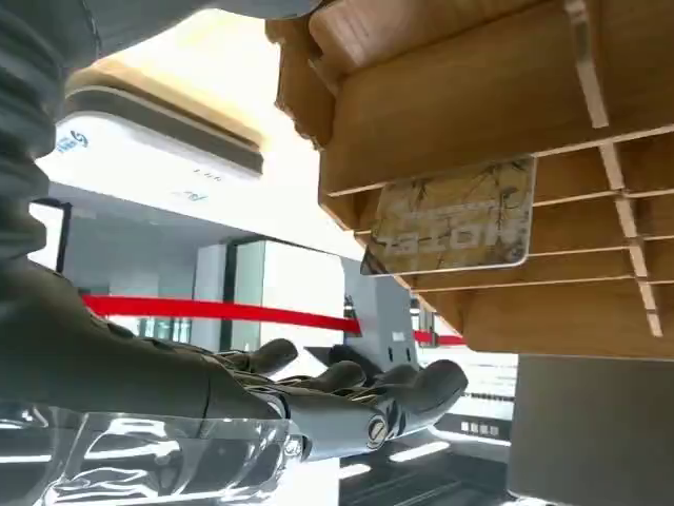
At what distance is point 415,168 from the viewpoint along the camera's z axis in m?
0.159

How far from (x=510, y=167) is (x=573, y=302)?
133 millimetres

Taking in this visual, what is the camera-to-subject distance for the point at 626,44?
127mm

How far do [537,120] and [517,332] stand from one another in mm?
148

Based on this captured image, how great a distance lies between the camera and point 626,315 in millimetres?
220

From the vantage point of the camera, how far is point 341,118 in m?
0.188

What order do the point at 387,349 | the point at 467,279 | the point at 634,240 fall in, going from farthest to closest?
the point at 387,349 > the point at 467,279 > the point at 634,240

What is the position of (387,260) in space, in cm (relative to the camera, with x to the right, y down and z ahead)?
(1.6, 0.3, 14.8)

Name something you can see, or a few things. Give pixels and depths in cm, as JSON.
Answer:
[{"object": "box", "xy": [558, 95], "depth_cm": 13.3}, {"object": "yellowish patterned card", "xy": [454, 216], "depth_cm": 14.1}]

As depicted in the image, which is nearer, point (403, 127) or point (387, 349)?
point (403, 127)

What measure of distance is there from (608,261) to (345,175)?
113 millimetres

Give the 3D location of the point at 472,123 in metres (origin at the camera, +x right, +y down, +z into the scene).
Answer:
(0.045, -0.043, 0.149)

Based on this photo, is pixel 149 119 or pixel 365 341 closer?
pixel 149 119

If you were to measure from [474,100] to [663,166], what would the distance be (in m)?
0.061

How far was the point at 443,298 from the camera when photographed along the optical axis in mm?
257

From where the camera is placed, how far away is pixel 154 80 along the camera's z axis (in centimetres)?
25.7

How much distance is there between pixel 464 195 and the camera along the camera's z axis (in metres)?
0.144

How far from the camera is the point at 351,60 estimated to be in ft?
0.605
